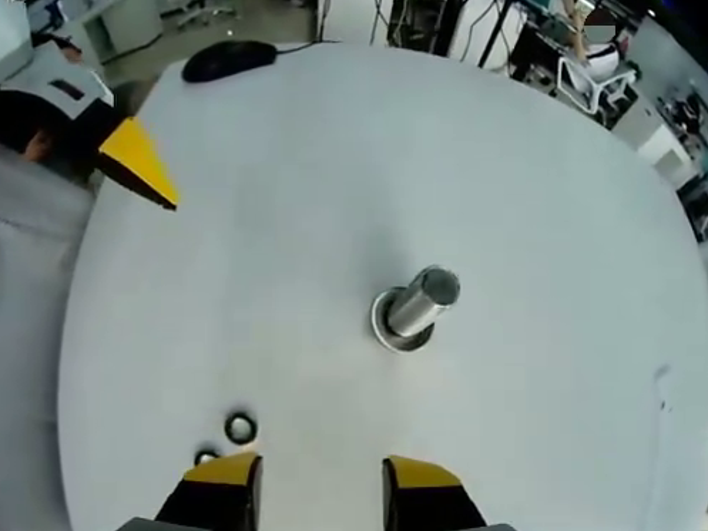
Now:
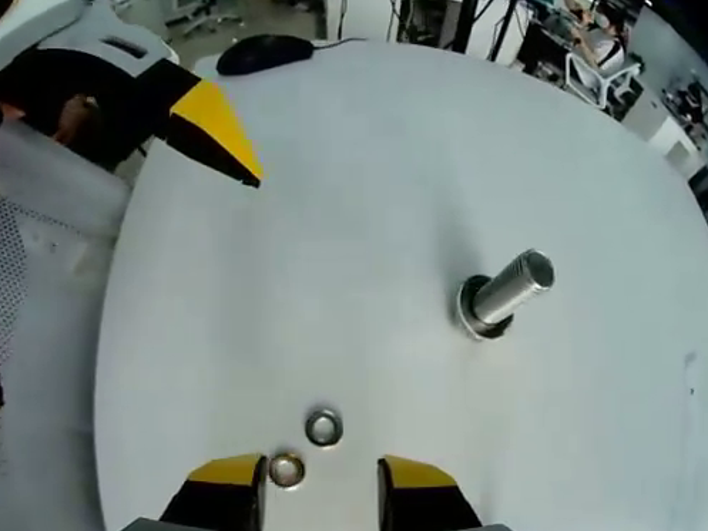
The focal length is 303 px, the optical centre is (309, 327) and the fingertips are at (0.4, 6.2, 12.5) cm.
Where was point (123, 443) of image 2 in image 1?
[81, 435]
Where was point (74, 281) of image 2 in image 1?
[43, 283]
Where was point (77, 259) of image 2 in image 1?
[45, 263]
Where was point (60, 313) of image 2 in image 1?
[30, 313]
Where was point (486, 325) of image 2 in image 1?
[401, 338]
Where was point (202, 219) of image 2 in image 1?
[151, 230]
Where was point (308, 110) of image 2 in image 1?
[260, 119]
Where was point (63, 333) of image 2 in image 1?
[32, 332]
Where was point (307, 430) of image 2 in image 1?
[226, 429]
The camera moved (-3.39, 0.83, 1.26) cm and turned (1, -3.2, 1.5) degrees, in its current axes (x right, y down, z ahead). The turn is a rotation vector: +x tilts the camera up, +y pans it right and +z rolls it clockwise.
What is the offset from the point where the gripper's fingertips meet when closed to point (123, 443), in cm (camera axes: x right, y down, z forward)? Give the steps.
Same point in image 1: (81, 435)
Lens distortion: too large to triangulate
Estimated depth ≈ 14.9 cm
Right of the camera ≈ -11.3 cm
Down from the camera ≈ 7.0 cm
From the fingertips = (right, down, depth) - fingertips = (-11.3, 7.0, 14.9) - (0.4, 6.2, 12.5) = (-11.7, 0.8, 2.4) cm
Would closing now pinch that exact spot? no
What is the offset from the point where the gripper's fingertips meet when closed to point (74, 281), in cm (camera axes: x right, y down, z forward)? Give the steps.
Same point in image 1: (43, 283)
Lens distortion: noticeable, but triangulation still works here
Without the rotation = (43, 283) rotated by (-1, 3.2, -1.5) degrees = (71, 297)
Shift in y = 297 - 281 = 16 px
Pixels from centre = 297 - 327 = -30 px
Depth = (focal length * move down - pixels from centre * move ahead) / shift = (303 * 0.83 - (-30) * 1.26) / 16 = (251.49 - (-37.8)) / 16 = 289.29 / 16 = 18.1 cm
Right of the camera ≈ -18.2 cm
Down from the camera ≈ -3.6 cm
From the fingertips = (right, down, depth) - fingertips = (-18.2, -3.6, 18.1) - (0.4, 6.2, 12.5) = (-18.6, -9.8, 5.6) cm
Would closing now pinch that exact spot? no
